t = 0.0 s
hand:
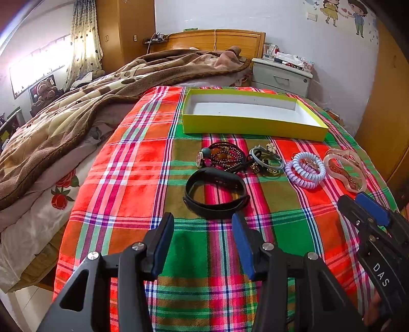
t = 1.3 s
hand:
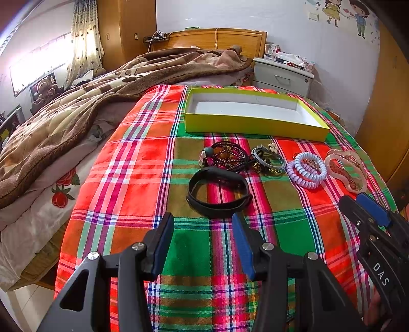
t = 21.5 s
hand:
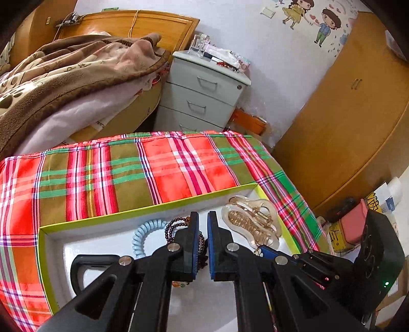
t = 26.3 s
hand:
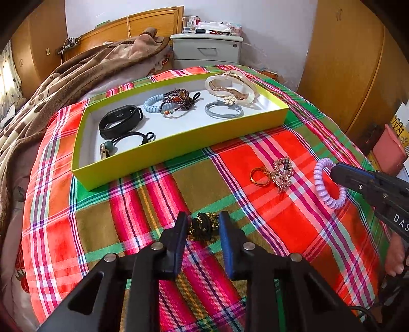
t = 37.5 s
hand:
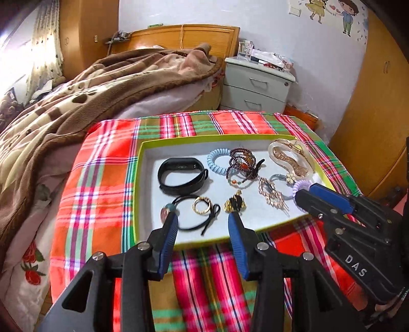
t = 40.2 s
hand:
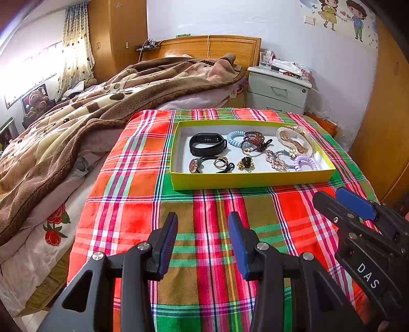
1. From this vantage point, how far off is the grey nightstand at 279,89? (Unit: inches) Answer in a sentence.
From where the picture was taken, the grey nightstand at 279,89 is about 29.3 inches away.
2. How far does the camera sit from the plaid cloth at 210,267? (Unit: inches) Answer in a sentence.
The distance from the camera to the plaid cloth at 210,267 is 5.7 inches.
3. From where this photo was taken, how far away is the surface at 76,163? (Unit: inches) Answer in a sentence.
From the lens, the surface at 76,163 is about 13.2 inches away.
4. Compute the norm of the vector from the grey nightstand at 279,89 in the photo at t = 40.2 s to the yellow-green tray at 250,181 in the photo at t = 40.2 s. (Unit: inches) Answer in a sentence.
Taking depth into account, the grey nightstand at 279,89 in the photo at t = 40.2 s and the yellow-green tray at 250,181 in the photo at t = 40.2 s are 33.0 inches apart.
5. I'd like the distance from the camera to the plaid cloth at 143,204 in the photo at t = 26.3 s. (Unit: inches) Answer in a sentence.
The distance between the lens and the plaid cloth at 143,204 in the photo at t = 26.3 s is 5.1 inches.
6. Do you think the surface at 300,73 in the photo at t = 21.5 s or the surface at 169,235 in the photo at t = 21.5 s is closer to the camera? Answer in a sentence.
Between the surface at 300,73 in the photo at t = 21.5 s and the surface at 169,235 in the photo at t = 21.5 s, the one more in the foreground is the surface at 169,235 in the photo at t = 21.5 s.
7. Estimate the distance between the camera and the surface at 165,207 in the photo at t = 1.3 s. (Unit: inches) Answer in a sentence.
The camera is separated from the surface at 165,207 in the photo at t = 1.3 s by 6.0 inches.
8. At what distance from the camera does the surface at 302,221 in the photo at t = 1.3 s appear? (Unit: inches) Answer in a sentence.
The distance between the lens and the surface at 302,221 in the photo at t = 1.3 s is 5.4 inches.
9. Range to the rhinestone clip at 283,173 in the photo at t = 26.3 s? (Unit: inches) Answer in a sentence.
Looking through the camera, the rhinestone clip at 283,173 in the photo at t = 26.3 s is about 6.1 inches away.
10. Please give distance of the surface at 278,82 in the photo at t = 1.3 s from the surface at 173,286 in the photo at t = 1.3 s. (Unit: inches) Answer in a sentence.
The surface at 173,286 in the photo at t = 1.3 s lies at a distance from the surface at 278,82 in the photo at t = 1.3 s of about 42.3 inches.
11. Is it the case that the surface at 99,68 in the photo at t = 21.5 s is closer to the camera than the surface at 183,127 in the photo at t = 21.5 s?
Yep
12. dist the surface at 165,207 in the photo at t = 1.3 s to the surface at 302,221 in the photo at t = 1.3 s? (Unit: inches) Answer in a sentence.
The surface at 302,221 in the photo at t = 1.3 s lies at a distance from the surface at 165,207 in the photo at t = 1.3 s of about 5.7 inches.
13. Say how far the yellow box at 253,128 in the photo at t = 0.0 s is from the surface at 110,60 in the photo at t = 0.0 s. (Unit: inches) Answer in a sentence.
Measured in 3D, the distance from the yellow box at 253,128 in the photo at t = 0.0 s to the surface at 110,60 in the photo at t = 0.0 s is 93.0 inches.
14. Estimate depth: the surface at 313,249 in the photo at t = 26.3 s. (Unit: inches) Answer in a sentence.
The picture puts the surface at 313,249 in the photo at t = 26.3 s at a depth of 4.1 inches.
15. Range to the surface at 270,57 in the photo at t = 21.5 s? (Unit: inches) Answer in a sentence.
From where the picture was taken, the surface at 270,57 in the photo at t = 21.5 s is about 32.9 inches away.
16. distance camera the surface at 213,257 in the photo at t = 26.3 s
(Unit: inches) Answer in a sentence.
The picture puts the surface at 213,257 in the photo at t = 26.3 s at a depth of 4.2 inches.
